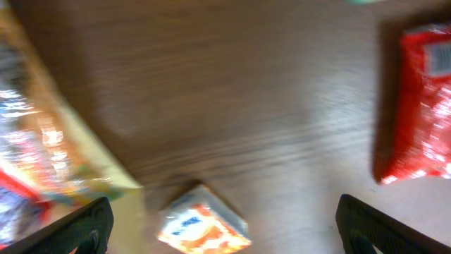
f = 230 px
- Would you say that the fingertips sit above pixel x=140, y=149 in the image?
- No.
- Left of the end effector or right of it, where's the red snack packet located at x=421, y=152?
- To grasp the red snack packet located at x=421, y=152, the jaws have to slide right.
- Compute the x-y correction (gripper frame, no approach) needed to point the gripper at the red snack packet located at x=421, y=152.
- In the tool frame, pointing the fingers straight at the red snack packet located at x=421, y=152 calls for a shift of 17.2 centimetres right and 3.5 centimetres down.
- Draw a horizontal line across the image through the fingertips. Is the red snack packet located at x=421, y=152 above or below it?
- The red snack packet located at x=421, y=152 appears above the fingertips in the image.
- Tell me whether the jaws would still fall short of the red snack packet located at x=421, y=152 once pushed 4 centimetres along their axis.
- yes
